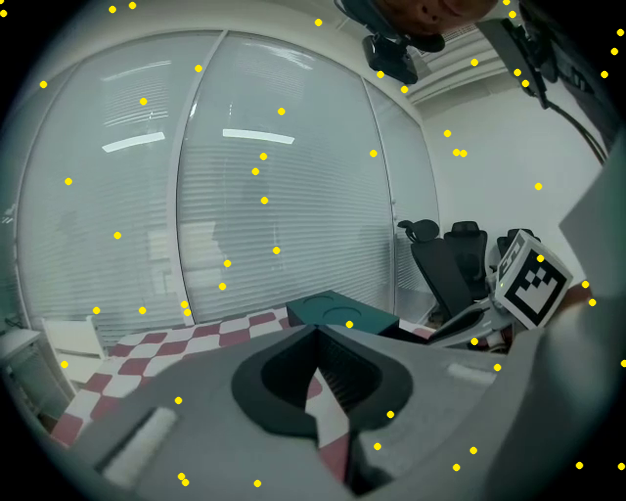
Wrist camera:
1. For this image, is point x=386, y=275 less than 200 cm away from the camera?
yes
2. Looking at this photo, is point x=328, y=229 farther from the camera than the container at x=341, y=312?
yes
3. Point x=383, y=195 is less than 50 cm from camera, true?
no
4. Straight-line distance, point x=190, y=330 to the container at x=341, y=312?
~44.8 cm
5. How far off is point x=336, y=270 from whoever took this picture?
~64.0 cm
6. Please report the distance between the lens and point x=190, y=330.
~33.8 cm
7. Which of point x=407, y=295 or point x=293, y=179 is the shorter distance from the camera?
point x=293, y=179
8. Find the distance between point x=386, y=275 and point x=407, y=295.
~35.7 cm
